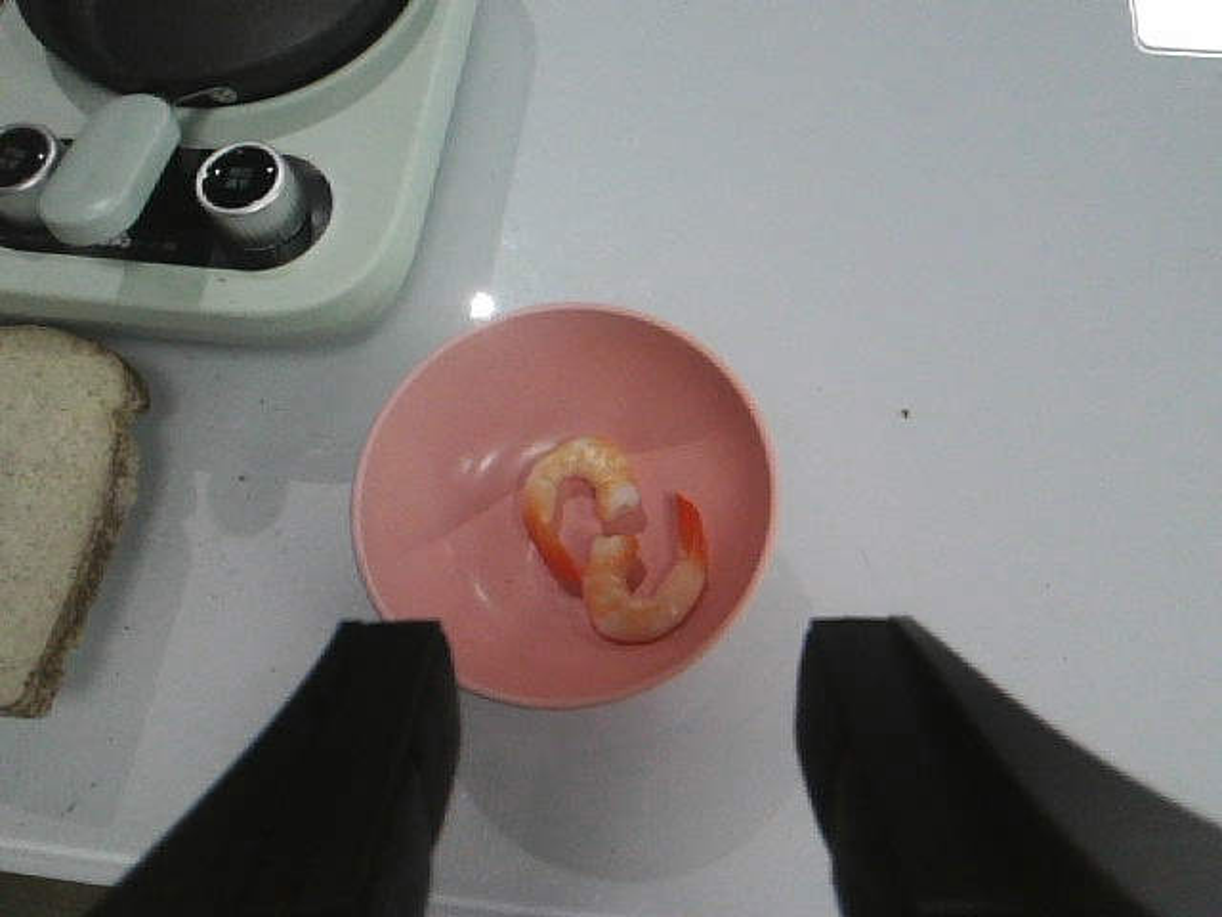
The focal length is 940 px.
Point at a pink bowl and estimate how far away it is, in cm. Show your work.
Pixel: (541, 377)
Edges: (415, 372), (721, 635)
Span in pixels = √((721 − 415)² + (635 − 372)²) = 403 px
Real span ≈ 13.2 cm
Depth = focal length × real span ÷ span in pixels = 940 × 13.2 ÷ 403 = 30.8 cm
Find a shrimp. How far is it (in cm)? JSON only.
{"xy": [621, 616], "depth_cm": 32.0}
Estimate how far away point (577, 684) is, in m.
0.292
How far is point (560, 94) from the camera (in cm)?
43.7
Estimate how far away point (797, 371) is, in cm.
37.1
